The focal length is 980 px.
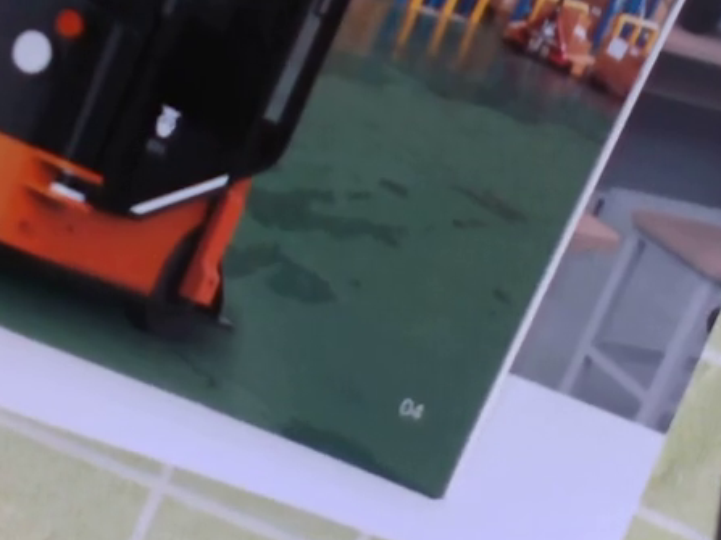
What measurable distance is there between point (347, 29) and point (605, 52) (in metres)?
0.054

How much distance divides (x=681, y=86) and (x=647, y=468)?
8.3 cm

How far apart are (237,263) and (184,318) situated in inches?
0.65

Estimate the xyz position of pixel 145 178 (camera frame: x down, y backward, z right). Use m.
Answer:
(-0.019, -0.208, -0.045)

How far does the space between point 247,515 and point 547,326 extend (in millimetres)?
79

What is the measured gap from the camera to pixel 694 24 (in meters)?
0.200

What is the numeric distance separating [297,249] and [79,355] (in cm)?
5.2

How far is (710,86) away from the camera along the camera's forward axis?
202mm

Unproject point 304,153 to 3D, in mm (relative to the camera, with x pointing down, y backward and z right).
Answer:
(-24, -206, -12)

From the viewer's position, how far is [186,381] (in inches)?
8.37

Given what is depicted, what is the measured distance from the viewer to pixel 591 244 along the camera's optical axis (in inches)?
8.14

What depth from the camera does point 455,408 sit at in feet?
0.694

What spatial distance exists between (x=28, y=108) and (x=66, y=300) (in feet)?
0.134

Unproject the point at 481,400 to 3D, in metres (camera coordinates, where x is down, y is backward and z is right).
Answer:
(0.028, -0.211, 0.026)

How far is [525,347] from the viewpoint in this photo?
0.210m

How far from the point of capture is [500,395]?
21.2 centimetres

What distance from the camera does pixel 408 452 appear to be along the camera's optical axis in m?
0.213

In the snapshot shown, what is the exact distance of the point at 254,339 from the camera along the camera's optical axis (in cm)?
21.1
